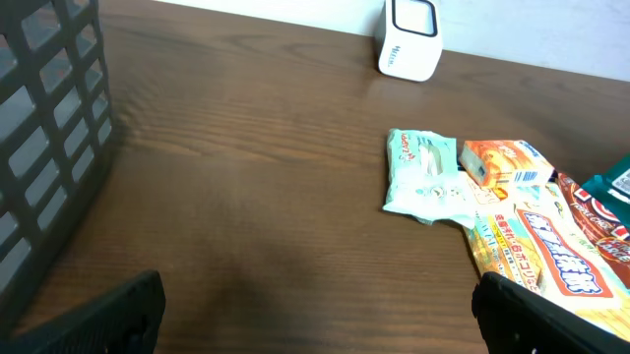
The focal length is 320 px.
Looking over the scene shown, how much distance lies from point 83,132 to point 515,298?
25.6 centimetres

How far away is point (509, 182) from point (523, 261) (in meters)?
0.096

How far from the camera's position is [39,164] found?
0.170 m

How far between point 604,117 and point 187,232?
71.1 cm

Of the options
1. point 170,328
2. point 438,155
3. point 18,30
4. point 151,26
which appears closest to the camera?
point 18,30

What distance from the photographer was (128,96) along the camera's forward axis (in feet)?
1.097

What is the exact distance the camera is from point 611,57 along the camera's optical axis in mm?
670

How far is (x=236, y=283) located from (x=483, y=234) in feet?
0.695

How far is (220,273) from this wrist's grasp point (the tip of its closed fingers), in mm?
155

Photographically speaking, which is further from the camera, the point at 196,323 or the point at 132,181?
the point at 132,181

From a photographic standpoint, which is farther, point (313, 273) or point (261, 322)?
point (313, 273)

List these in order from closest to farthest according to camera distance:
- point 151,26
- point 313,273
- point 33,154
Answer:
point 33,154 → point 313,273 → point 151,26

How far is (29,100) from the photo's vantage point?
161 millimetres

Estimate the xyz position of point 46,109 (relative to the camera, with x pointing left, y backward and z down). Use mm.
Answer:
(144, -169, -37)

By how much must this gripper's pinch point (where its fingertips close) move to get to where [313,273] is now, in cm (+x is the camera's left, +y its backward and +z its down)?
(0.1, -15.0, 4.0)

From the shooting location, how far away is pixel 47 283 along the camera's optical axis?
200mm

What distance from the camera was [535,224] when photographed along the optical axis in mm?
280

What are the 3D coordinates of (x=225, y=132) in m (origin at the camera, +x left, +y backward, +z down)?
(0.094, -0.331, -0.047)

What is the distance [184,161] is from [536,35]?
0.696 m

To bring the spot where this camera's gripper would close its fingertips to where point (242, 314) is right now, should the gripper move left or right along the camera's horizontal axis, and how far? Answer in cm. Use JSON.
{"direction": "left", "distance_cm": 4.9}

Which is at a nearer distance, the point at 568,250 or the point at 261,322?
the point at 261,322

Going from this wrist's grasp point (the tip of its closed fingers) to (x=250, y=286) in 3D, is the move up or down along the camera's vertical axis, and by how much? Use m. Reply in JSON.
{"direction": "down", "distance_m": 0.044}

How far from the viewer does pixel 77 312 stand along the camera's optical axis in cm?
6.7

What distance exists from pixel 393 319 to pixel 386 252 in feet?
0.184

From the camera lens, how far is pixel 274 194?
289 millimetres

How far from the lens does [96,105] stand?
0.227m

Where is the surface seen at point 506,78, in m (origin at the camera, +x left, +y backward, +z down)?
(-0.355, -0.592, -0.187)
